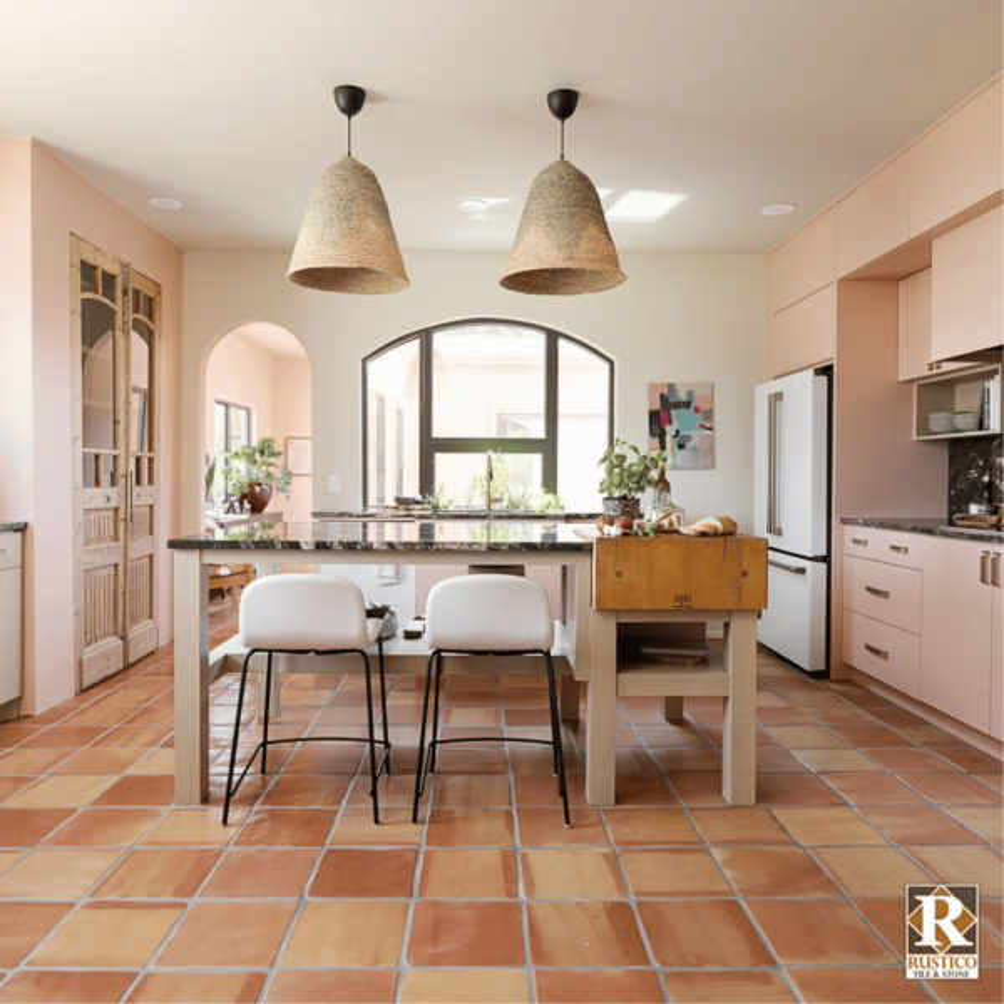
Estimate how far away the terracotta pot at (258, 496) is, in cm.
577.3
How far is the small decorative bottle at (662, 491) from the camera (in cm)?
275.0
